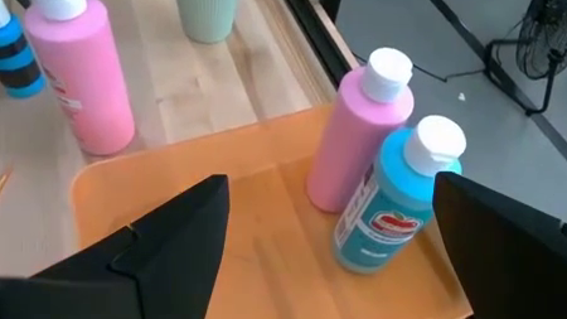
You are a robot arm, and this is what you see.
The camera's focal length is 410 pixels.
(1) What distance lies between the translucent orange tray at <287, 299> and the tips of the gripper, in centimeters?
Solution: 23.3
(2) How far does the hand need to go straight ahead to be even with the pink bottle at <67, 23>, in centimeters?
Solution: 16.1
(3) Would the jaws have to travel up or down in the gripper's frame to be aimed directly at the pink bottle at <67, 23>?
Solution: up
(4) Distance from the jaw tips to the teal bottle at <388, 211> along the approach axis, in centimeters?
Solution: 11.2
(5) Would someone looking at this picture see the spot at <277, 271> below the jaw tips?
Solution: yep
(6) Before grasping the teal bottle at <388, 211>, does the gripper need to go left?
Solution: nope
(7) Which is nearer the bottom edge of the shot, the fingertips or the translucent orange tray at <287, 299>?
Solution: the translucent orange tray at <287, 299>
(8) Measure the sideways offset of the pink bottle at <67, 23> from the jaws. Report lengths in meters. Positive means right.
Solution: -0.156
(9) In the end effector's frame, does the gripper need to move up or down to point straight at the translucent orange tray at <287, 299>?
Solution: down
